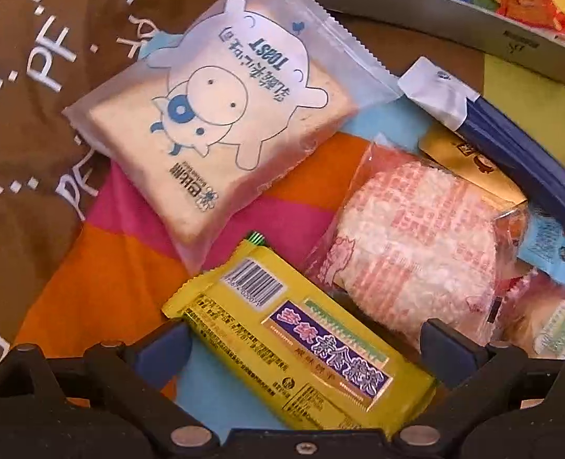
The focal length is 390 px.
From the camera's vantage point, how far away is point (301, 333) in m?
0.14

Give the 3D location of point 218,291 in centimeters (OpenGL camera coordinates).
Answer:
(-2.5, -2.4, -15.2)

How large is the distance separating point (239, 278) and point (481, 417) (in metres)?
0.11

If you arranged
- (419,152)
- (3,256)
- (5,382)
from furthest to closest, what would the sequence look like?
(419,152)
(3,256)
(5,382)

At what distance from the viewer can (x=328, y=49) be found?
165 mm

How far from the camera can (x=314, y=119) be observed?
0.17 meters

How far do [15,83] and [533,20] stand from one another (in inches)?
11.85

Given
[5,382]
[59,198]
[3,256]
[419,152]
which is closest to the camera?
[5,382]

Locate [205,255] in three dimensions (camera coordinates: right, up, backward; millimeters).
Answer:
(-33, -11, -163)

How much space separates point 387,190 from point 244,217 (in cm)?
6.4

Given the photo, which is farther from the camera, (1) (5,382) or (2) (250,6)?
(2) (250,6)

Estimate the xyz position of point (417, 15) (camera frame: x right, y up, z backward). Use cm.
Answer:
(7.2, 11.8, -18.3)

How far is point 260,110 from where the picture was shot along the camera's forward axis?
0.528ft

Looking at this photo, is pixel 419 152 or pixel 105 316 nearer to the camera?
pixel 105 316

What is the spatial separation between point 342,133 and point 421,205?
0.184ft

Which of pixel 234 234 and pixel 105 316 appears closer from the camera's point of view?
pixel 105 316

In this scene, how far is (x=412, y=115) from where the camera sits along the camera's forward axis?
188 mm

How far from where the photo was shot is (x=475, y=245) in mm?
143

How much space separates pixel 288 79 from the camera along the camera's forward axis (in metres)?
0.16

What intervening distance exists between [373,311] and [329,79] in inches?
4.02

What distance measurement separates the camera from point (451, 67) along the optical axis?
193mm

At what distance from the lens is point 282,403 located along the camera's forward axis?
125mm

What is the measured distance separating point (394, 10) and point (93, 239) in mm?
192
